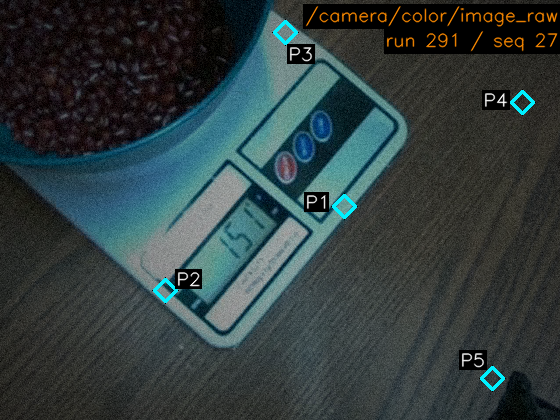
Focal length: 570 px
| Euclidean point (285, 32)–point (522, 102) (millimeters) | 136 |
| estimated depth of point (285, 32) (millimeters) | 303 |
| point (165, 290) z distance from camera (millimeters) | 269 |
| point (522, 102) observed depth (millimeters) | 326 |
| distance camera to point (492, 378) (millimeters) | 289 |
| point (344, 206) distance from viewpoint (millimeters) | 291 |
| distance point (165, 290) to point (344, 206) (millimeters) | 98 |
